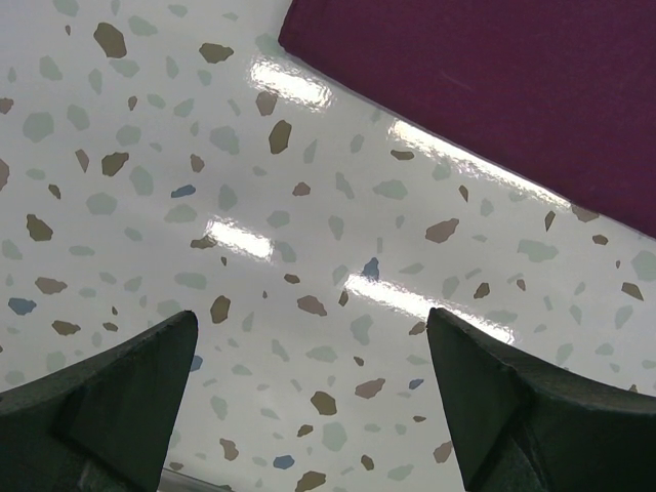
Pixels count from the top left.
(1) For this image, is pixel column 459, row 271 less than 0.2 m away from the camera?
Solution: no
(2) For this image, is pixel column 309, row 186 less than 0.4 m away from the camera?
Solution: yes
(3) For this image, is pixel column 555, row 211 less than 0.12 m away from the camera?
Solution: no
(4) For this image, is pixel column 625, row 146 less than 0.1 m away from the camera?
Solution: no
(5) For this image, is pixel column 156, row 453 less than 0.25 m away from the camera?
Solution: yes
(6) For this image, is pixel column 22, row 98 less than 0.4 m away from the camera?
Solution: yes
